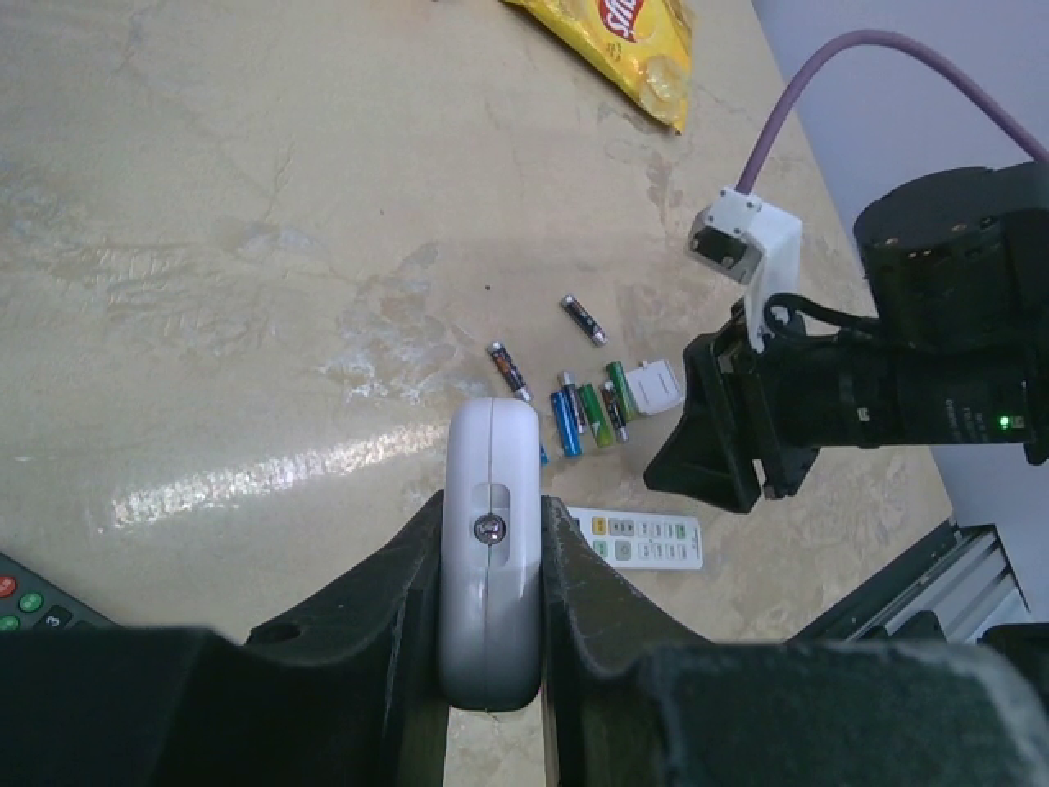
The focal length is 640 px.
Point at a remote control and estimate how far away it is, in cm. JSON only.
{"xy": [631, 540], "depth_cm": 40.1}
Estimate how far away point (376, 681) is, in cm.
6.6
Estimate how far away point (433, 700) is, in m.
0.106
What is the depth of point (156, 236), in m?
0.313
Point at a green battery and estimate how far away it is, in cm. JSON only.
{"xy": [595, 417], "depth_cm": 42.6}
